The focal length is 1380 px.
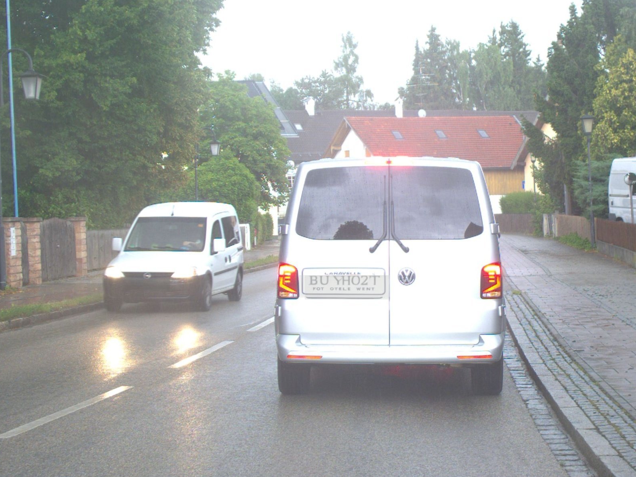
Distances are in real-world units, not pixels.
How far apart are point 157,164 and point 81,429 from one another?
30628 mm

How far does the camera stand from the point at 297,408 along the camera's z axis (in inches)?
417

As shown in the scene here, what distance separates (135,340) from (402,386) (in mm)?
6691

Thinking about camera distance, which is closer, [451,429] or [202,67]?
[451,429]

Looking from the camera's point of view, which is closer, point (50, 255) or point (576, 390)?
point (576, 390)

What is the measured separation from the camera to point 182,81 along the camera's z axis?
36.4 m

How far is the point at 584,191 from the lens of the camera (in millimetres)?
51229

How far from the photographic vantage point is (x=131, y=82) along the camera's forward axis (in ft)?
107

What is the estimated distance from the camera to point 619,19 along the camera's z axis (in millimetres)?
49965

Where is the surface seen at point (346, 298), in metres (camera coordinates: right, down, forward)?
(0.22, 0.46, 10.52)

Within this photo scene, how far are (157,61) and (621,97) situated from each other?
55.4 feet

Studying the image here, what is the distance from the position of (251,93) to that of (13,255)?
149 ft

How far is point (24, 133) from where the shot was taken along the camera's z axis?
97.3 ft

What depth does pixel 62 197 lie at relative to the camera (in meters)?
32.9

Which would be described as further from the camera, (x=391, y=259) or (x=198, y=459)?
(x=391, y=259)

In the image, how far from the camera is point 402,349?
10.5 meters

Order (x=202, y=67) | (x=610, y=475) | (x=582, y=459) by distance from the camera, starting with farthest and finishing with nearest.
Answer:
(x=202, y=67) > (x=582, y=459) > (x=610, y=475)

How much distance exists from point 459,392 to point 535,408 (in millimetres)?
608

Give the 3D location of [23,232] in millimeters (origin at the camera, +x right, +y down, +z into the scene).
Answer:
(-5931, -115, 27760)

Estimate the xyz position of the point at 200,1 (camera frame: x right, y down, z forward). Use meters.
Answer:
(-3.32, -6.65, 38.88)

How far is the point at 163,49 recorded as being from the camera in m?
33.4

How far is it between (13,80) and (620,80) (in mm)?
23327

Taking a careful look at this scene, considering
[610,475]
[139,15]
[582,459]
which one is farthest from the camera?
[139,15]
